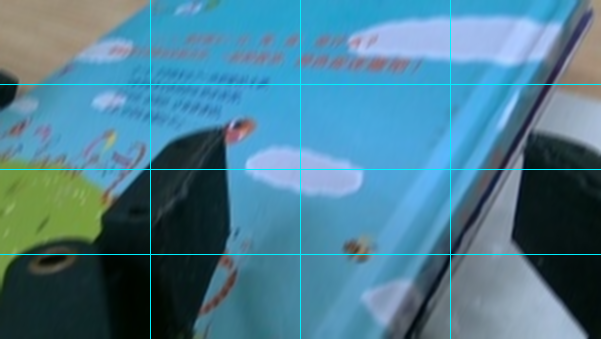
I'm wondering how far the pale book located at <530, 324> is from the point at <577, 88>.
6 inches

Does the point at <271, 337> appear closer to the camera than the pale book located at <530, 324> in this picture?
yes

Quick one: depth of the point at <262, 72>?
7 inches

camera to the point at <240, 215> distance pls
5 inches

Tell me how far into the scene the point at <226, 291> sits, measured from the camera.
4 inches

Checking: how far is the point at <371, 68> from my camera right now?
6 inches

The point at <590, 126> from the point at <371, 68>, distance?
3 inches

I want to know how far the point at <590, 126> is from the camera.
6 inches

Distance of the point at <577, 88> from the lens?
9 inches

